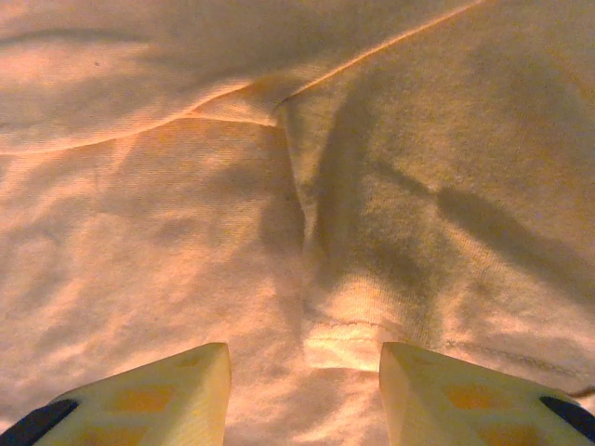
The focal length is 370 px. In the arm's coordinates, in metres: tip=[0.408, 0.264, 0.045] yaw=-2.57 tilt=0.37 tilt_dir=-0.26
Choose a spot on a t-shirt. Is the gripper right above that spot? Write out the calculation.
T-shirt: at (186, 231)
Spot straight below the gripper: (321, 324)
Gap right in the picture ≈ -0.049 m
Gap up in the picture ≈ 0.027 m
Picture right, in the arm's axes = (cos(yaw), sin(yaw)) = (cos(-2.57), sin(-2.57)) = (-0.841, -0.541)
Picture up, in the arm's axes = (-sin(yaw), cos(yaw)) = (0.541, -0.841)
Move = gap right × picture right + gap up × picture up = -0.049 × (-0.841, -0.541) + 0.027 × (0.541, -0.841) = (0.056, 0.004) m
Goal = tip + move = (0.408, 0.264) + (0.056, 0.004) = (0.464, 0.268) m
Length of the move = √(0.056² + 0.004²) = 0.056 m
Lined up (within 0.02 m)? 0.056 ≥ 0.02, so no
